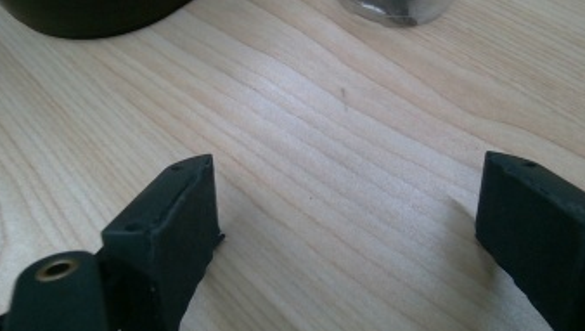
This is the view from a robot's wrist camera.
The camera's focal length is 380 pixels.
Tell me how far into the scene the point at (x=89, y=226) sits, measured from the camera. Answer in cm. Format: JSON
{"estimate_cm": 10.9}
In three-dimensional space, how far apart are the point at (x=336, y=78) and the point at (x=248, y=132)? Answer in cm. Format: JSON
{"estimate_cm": 3.6}
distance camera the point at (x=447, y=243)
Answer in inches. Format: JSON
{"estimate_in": 4.0}
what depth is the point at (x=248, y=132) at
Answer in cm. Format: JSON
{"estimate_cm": 12.0}
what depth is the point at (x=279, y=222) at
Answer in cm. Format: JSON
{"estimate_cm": 10.6}
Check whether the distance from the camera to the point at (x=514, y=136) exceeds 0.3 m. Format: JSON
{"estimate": false}
